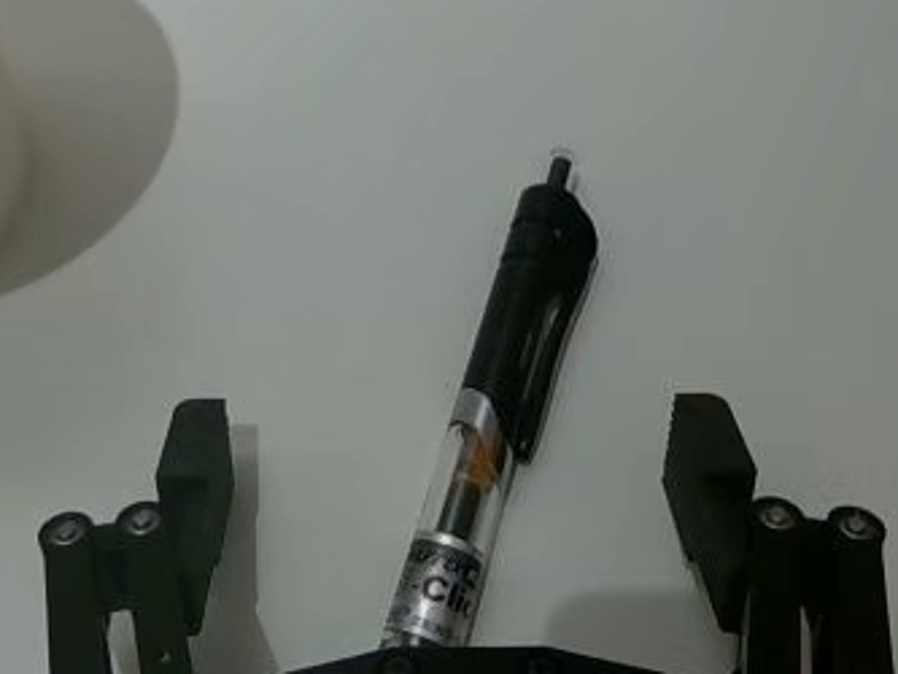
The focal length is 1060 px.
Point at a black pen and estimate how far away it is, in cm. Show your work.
Location: (529, 305)
Opposite edges: (459, 396), (544, 422)
Span in pixels = sqrt((544 - 459)^2 + (422 - 396)^2) = 89 px
True span: about 1.6 cm
Distance from the camera = focal length * true span / span in pixels = 1060 * 1.6 / 89 = 19.1 cm
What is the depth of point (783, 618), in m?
0.139
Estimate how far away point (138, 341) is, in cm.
19.7
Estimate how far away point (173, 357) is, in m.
0.195
